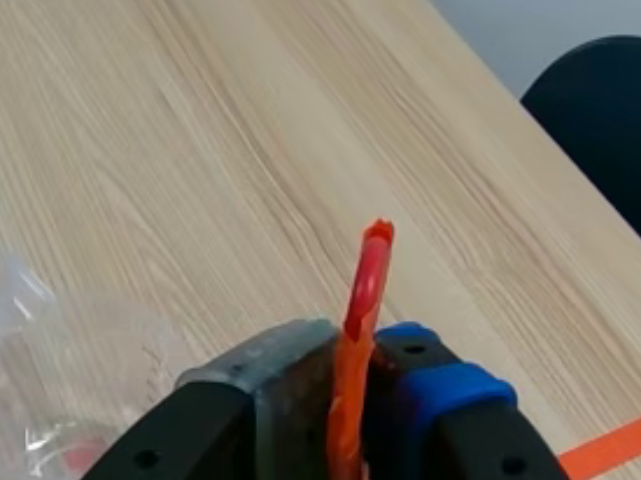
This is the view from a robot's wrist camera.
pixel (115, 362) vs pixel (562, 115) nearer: pixel (115, 362)
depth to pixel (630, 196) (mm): 652
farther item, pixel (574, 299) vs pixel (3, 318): pixel (574, 299)
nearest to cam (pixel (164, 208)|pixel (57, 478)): pixel (57, 478)
